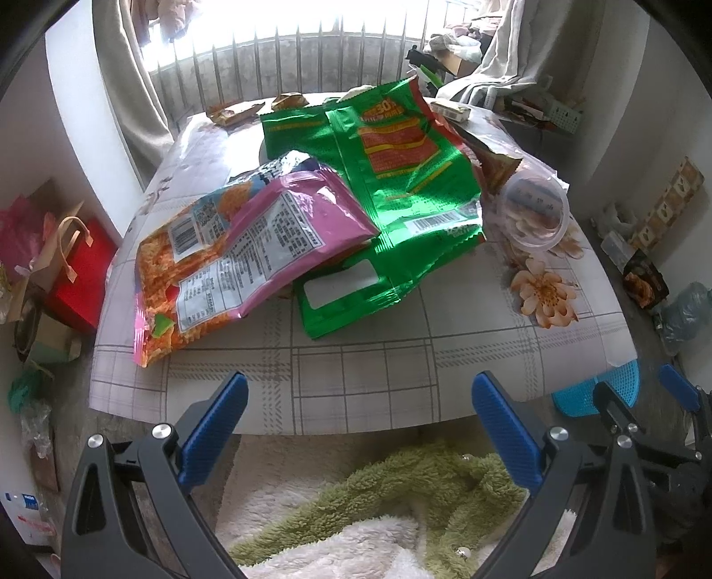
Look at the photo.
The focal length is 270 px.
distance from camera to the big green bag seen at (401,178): 22 centimetres
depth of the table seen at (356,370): 18 centimetres
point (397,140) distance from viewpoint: 22 centimetres
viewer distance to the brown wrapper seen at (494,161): 22 centimetres
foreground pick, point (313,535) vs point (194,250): Point (313,535)
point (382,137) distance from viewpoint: 22 centimetres
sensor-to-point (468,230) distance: 17 centimetres
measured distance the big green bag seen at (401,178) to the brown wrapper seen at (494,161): 10 centimetres
